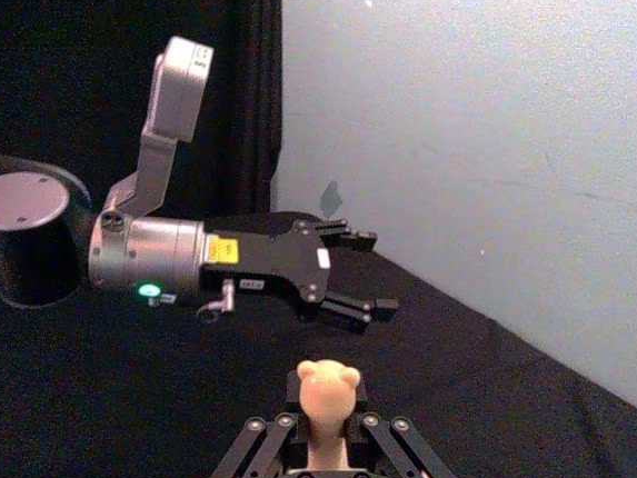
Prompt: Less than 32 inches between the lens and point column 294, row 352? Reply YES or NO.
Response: YES.

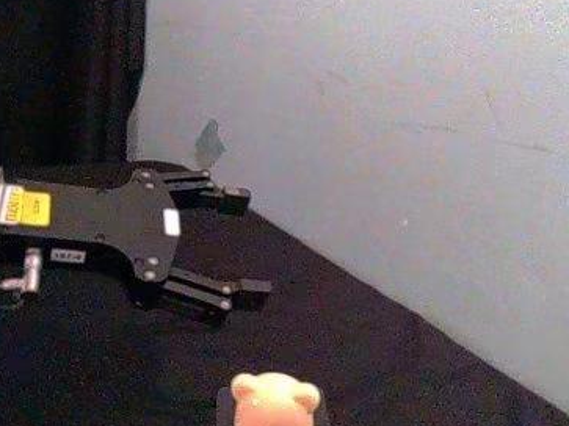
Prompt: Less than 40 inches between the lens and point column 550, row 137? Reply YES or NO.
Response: YES.

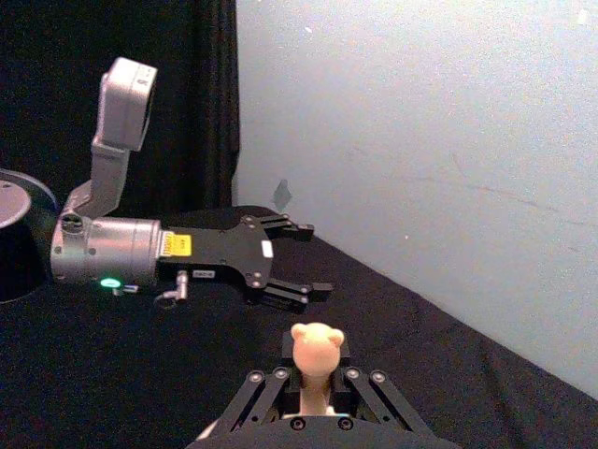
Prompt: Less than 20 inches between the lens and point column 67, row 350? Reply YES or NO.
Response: YES.

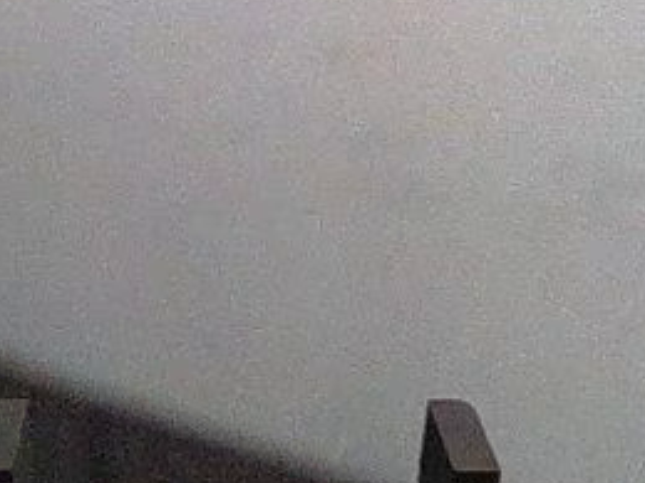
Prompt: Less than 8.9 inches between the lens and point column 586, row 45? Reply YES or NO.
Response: NO.

